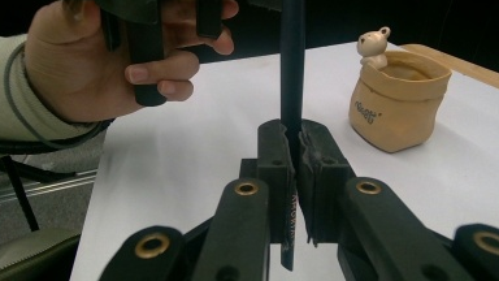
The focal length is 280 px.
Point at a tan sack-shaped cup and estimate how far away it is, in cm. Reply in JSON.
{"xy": [399, 89], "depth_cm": 23.9}
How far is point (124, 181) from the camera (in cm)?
25.2
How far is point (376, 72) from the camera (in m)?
0.254
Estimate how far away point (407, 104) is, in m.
0.245
